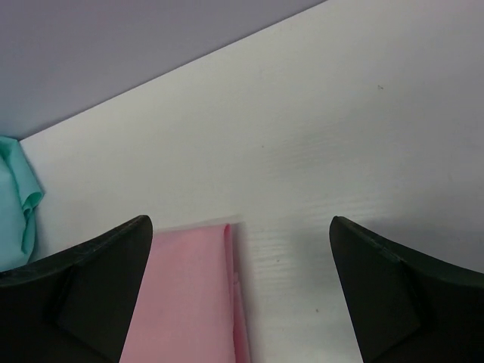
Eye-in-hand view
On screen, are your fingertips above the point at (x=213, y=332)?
Yes.
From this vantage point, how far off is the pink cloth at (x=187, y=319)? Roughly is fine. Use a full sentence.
The picture puts the pink cloth at a depth of 256 mm.
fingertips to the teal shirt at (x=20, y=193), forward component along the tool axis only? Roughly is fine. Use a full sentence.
The forward distance from the fingertips along the gripper's pointing direction to the teal shirt is 157 mm.
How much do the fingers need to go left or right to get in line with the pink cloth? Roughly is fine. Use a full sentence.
Taken left-right from the claw, the pink cloth is located 43 mm to the left.
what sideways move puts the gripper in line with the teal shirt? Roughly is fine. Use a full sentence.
I need to move sideways to line up with the teal shirt, and the move is 288 mm to the left.
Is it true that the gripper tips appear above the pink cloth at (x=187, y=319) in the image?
Yes.
